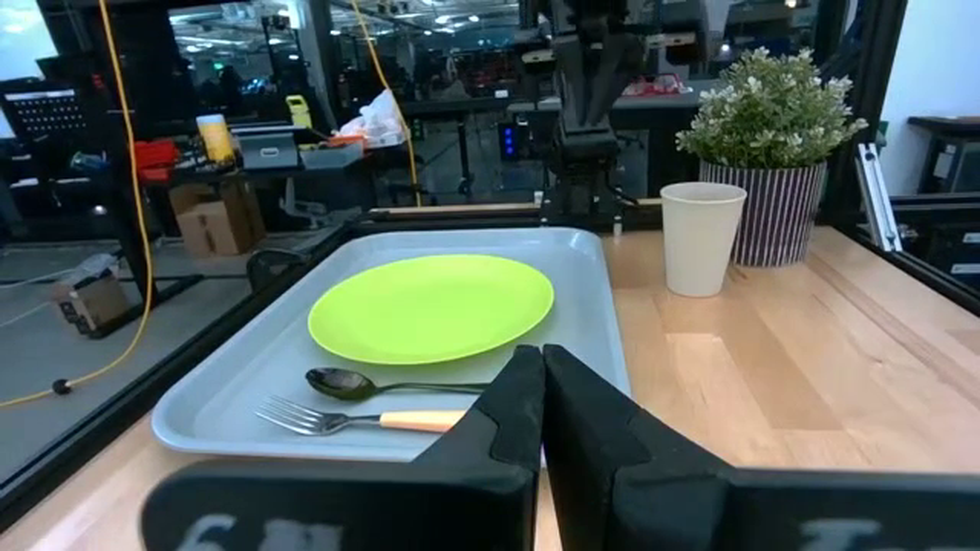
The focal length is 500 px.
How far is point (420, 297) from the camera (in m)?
0.561
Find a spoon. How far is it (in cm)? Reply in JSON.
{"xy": [342, 383], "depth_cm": 39.2}
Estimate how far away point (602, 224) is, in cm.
73.9
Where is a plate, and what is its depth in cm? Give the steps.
Pixel: (426, 308)
Edges: (310, 329), (551, 289)
Size in the image = √((551 − 310)² + (329 − 289)²) = 244 px
Actual size ≈ 24.1 cm
Distance = focal length × actual size ÷ size in the image = 500 × 24.1 ÷ 244 = 49.4 cm
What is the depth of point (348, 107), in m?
3.415
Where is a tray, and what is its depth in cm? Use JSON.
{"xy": [205, 423], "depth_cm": 38.5}
